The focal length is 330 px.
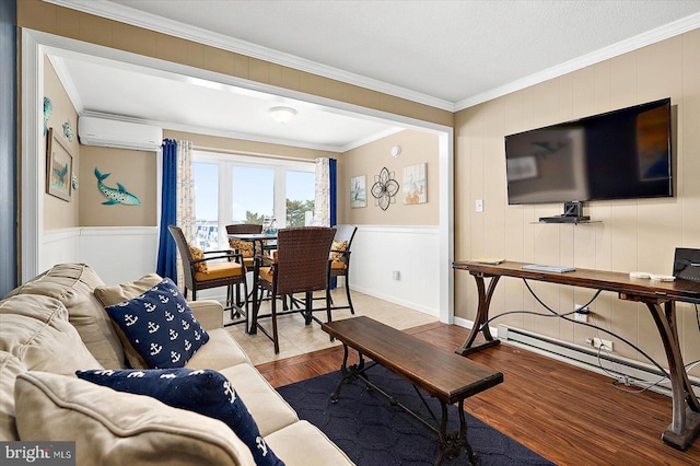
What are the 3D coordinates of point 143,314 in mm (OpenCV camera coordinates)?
(-907, 359, 1470)

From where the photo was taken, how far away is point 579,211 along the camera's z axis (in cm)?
262

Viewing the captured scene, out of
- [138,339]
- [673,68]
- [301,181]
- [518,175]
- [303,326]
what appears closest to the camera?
[138,339]

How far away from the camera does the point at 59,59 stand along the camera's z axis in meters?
2.77

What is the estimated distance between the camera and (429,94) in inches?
137

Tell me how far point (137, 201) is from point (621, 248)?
519cm

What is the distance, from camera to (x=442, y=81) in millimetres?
3160

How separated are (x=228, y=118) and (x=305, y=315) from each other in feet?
8.69

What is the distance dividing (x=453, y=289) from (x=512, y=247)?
84 cm

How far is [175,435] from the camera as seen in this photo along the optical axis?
1.52 feet

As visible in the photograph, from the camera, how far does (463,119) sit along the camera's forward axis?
3.67 m

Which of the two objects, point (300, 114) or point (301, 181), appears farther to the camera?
point (301, 181)

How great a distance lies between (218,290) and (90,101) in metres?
2.73

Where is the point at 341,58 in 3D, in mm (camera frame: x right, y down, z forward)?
(-67, -1425, 2729)

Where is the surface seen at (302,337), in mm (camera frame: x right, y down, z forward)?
(-468, 1028, 3287)

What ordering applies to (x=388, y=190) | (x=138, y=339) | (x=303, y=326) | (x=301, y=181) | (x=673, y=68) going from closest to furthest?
(x=138, y=339) → (x=673, y=68) → (x=303, y=326) → (x=388, y=190) → (x=301, y=181)

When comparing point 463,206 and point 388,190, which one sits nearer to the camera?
point 463,206

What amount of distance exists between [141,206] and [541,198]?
4.67 meters

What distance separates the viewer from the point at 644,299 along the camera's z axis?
1.84 meters

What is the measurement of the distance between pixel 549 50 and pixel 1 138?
354 centimetres

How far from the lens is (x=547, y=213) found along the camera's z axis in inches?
115

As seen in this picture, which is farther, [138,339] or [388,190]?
[388,190]

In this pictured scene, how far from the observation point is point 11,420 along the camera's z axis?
1.79ft
